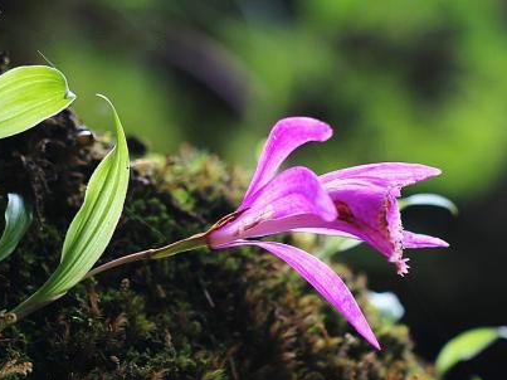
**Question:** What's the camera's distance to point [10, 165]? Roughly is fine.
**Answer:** The depth of point [10, 165] is 32 cm.

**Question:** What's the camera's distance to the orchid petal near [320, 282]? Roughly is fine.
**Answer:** The depth of the orchid petal near [320, 282] is 28 cm.

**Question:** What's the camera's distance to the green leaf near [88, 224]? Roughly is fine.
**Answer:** The depth of the green leaf near [88, 224] is 28 cm.

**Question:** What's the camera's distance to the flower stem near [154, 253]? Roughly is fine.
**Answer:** The depth of the flower stem near [154, 253] is 28 cm.

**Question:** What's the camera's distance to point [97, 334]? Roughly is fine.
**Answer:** The depth of point [97, 334] is 29 cm.

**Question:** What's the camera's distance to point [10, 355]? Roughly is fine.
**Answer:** The depth of point [10, 355] is 27 cm.

